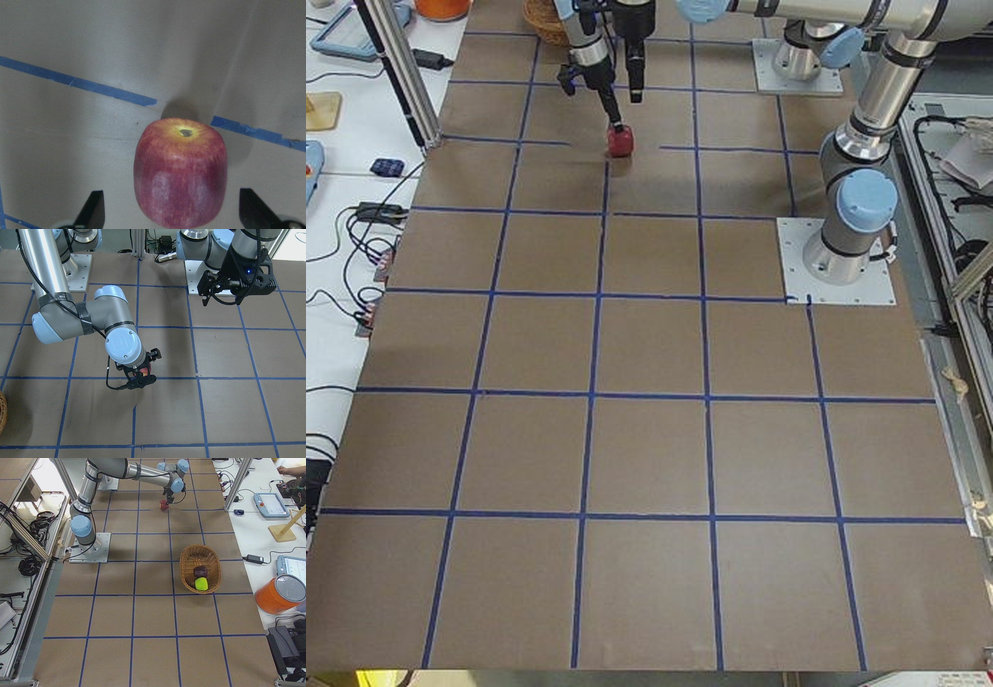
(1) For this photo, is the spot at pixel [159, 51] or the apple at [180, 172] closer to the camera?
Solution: The apple at [180, 172].
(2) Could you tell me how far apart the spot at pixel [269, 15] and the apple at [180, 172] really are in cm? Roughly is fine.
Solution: 12 centimetres.
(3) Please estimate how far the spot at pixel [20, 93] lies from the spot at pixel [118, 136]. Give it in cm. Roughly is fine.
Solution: 11 centimetres.
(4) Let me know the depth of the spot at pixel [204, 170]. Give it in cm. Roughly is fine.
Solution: 14 centimetres.
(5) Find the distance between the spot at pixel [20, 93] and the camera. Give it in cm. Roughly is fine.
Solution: 23 centimetres.
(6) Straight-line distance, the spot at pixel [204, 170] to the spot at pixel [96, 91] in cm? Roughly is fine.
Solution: 12 centimetres.
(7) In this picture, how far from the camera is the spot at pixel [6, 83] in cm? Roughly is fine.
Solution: 23 centimetres.
